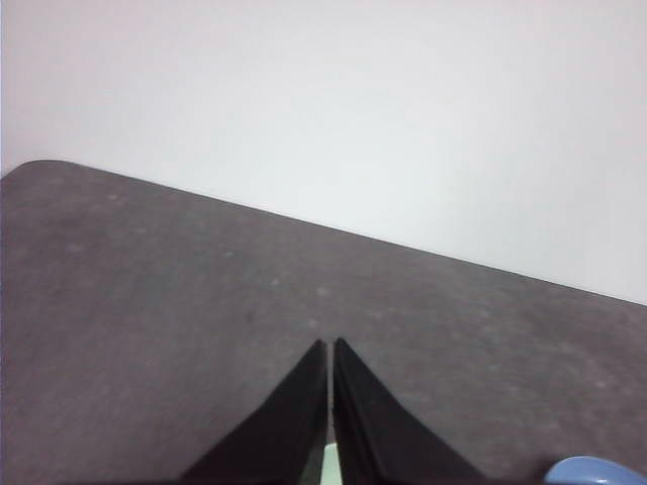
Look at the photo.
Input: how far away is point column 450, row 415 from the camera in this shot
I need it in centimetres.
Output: 49.8 cm, roughly.
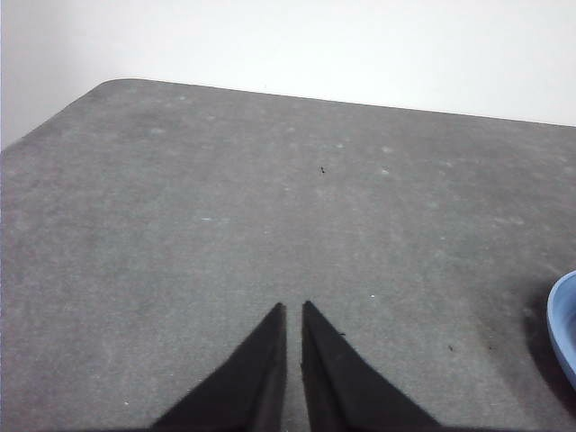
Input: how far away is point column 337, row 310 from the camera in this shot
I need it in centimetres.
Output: 29.0 cm, roughly.
